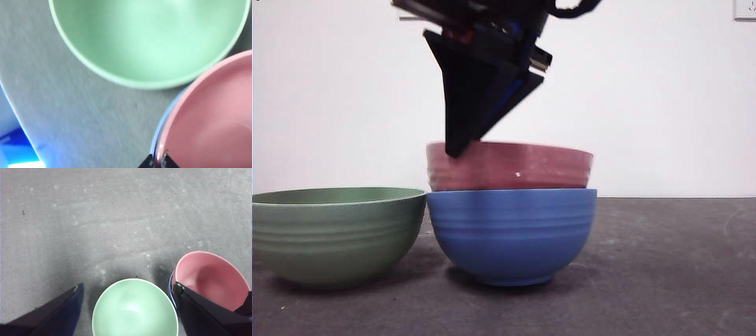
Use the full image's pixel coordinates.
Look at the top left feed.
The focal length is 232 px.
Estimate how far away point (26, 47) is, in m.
0.236
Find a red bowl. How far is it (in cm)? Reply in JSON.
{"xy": [246, 127], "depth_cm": 17.6}
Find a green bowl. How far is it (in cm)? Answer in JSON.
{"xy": [148, 33], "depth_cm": 23.8}
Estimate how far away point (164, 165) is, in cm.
11.3
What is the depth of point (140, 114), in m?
0.239
